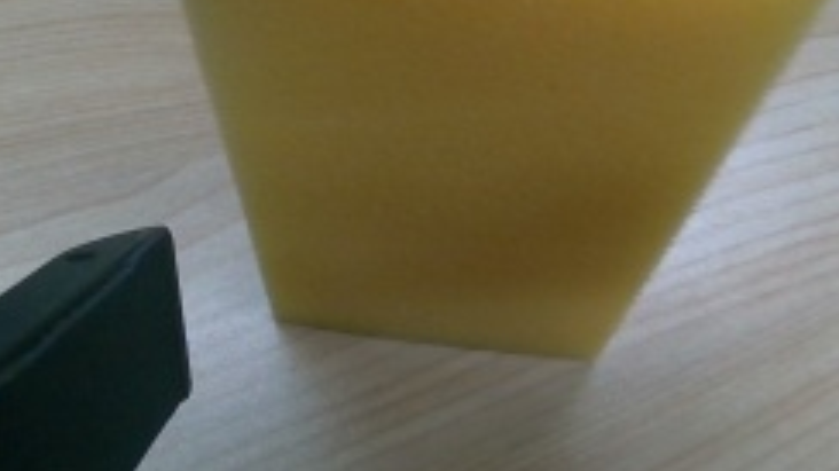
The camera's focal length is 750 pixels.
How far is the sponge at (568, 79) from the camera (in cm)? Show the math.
True size ~ 6.9 cm
Edges: (208, 79), (771, 79)
Size in pixels = 771 - 208 = 563 px
Depth = focal length * true size / size in pixels = 750 * 6.9 / 563 = 9.2 cm
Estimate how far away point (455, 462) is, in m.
0.148
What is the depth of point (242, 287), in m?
0.162
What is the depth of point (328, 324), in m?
0.157
